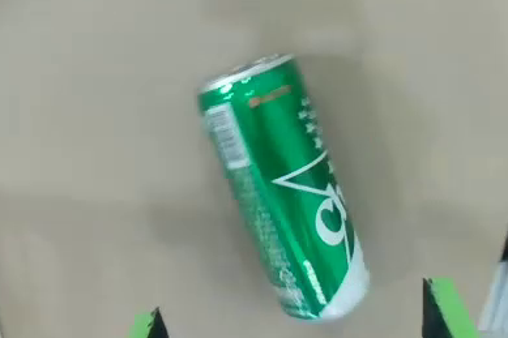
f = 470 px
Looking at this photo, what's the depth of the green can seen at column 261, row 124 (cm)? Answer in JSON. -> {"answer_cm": 21.4}
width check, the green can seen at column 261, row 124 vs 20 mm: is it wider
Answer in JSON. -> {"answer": true}
